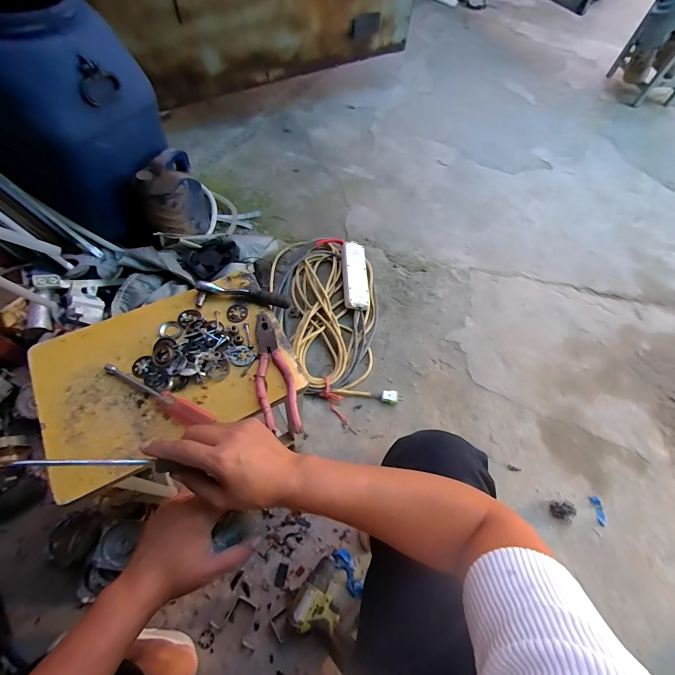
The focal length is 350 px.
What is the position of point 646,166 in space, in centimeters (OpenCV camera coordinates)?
(137.0, -75.8, 153.6)

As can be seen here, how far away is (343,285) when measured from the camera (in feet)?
3.564

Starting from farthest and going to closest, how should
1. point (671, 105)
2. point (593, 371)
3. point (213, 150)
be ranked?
point (671, 105) > point (213, 150) > point (593, 371)

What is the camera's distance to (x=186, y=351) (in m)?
0.499

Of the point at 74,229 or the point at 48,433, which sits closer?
the point at 48,433

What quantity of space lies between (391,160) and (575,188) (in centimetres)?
75.1

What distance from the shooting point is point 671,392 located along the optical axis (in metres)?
1.011

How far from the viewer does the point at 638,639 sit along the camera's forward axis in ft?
2.439

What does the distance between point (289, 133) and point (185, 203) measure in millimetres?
694

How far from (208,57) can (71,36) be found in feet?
2.152

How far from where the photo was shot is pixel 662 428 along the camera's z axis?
96.2 cm

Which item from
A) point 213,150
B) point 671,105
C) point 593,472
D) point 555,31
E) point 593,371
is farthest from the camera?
point 555,31

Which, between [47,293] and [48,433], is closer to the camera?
[48,433]

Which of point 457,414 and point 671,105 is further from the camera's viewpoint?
point 671,105

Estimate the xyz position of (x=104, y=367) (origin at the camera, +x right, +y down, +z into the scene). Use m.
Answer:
(-0.321, 0.041, 0.478)

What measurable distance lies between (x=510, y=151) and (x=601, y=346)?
1.046 meters

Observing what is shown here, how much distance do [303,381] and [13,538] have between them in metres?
0.760

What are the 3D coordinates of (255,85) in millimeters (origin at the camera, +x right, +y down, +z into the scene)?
(-311, -960, 1322)

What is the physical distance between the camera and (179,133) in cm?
129.8

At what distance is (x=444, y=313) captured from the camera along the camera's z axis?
112.0 cm

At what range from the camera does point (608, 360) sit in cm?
103.0

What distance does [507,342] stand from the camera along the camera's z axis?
1.035 metres

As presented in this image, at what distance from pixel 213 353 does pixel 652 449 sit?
1.153 metres
